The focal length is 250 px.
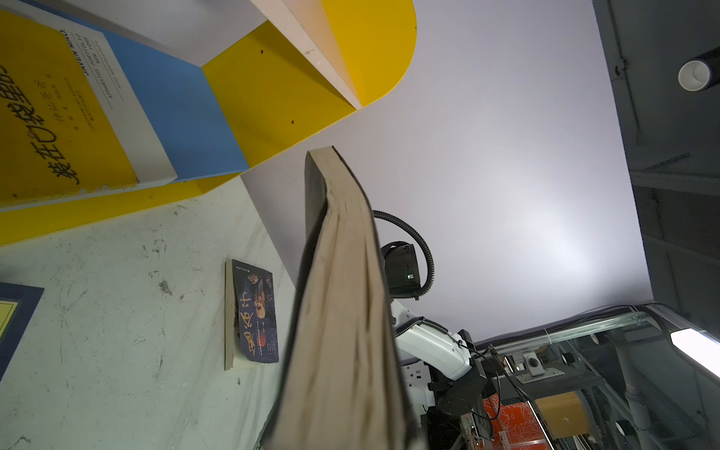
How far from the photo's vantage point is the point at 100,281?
0.355 meters

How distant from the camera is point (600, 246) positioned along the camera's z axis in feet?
2.230

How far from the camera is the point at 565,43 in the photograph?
23.07 inches

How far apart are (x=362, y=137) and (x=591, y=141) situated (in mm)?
571

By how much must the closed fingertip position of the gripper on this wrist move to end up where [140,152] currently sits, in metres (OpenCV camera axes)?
(-0.241, -0.124, 0.194)

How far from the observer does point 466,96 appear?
650 millimetres

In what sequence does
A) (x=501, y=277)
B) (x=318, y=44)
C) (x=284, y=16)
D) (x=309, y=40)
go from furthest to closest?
(x=501, y=277), (x=318, y=44), (x=309, y=40), (x=284, y=16)

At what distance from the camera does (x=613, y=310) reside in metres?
0.708

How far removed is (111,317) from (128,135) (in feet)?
0.793

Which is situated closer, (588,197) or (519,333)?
(588,197)

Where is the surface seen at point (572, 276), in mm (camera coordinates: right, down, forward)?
(616, 143, 713)

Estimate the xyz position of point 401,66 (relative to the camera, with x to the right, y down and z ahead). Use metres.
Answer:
(0.082, -0.251, 0.439)

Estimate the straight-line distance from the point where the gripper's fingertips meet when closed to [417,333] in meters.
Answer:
0.377

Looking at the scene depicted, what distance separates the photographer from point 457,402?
1.461 feet

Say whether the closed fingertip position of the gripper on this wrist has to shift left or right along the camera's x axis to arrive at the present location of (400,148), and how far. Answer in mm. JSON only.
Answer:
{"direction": "right", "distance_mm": 131}

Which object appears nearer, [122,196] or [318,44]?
[318,44]

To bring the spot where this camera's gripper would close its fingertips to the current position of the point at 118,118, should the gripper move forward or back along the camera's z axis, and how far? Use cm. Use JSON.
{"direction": "forward", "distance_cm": 18.5}

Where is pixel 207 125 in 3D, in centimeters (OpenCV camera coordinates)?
(-26.4, -16.4, 46.0)

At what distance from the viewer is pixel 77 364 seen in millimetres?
306

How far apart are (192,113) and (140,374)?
1.252ft

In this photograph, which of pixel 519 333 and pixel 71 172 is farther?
pixel 519 333

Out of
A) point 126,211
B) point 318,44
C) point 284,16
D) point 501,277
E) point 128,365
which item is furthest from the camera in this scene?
point 501,277

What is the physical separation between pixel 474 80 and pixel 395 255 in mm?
519

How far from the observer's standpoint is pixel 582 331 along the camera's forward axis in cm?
72.6

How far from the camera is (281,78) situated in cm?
48.1

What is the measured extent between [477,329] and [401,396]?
88.2 cm

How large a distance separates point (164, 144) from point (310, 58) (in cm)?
28.2
